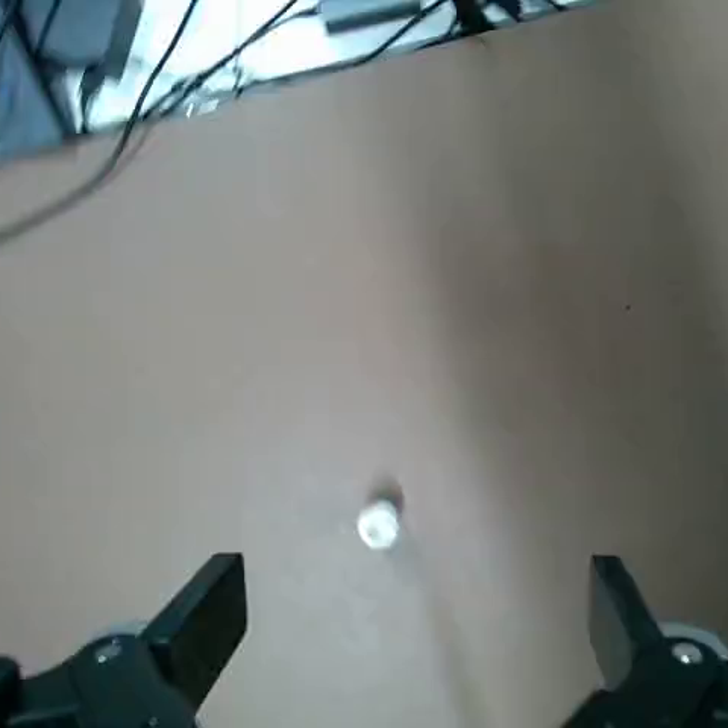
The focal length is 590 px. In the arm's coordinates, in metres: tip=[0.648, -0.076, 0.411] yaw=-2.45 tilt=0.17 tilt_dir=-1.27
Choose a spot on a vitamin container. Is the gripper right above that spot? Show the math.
Vitamin container: pixel (376, 524)
Going straight down, the gripper lands at: (423, 439)
Gap right in the image ~ -0.041 m
Gap up in the image ~ -0.070 m
Image right, in the arm's axes = (cos(yaw), sin(yaw)) = (cos(-2.45), sin(-2.45)) = (-0.770, -0.638)
Image up, in the arm's axes = (-sin(yaw), cos(yaw)) = (0.638, -0.770)
Move = gap right * image right + gap up * image up = -0.041 * (-0.770, -0.638) + (-0.070) * (0.638, -0.770) = (-0.013, 0.080) m
Target = tip + move = (0.648, -0.076) + (-0.013, 0.080) = (0.635, 0.004) m
Length of the move = sqrt((-0.013)**2 + 0.080**2) = 0.081 m
Lined up (within 0.02 m)? 0.081 >= 0.02, so no
